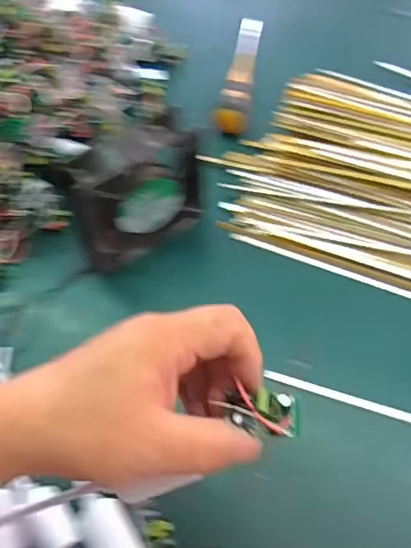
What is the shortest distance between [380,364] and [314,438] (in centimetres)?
10.6

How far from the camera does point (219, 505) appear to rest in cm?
37.0

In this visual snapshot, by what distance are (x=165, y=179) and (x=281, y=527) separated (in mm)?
282

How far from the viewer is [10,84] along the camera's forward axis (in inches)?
17.09

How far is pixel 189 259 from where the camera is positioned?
0.50 m

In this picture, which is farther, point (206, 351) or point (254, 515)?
point (254, 515)

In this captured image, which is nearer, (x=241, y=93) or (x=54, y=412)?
(x=54, y=412)

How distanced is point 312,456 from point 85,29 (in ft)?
1.54

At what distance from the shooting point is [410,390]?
44.2cm

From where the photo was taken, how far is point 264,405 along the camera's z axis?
246 millimetres

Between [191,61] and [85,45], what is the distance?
1.269 ft

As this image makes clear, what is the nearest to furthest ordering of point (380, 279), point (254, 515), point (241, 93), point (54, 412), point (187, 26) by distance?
point (54, 412)
point (254, 515)
point (380, 279)
point (241, 93)
point (187, 26)

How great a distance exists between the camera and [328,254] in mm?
482

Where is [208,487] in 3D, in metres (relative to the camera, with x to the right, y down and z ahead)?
(0.002, 0.151, 0.374)

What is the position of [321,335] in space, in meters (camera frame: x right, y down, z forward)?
(0.109, 0.057, 0.484)

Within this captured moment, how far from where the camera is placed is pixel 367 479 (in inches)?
14.98

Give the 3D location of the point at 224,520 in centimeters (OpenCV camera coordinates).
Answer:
(1.3, 17.1, 36.8)

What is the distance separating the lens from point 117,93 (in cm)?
57.6

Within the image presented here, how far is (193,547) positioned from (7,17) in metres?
0.47

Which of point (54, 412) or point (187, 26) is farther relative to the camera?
point (187, 26)

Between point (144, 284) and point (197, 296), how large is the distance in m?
0.05

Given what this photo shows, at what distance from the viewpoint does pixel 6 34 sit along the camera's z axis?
46.6cm

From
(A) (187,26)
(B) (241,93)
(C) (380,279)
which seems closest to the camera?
(C) (380,279)
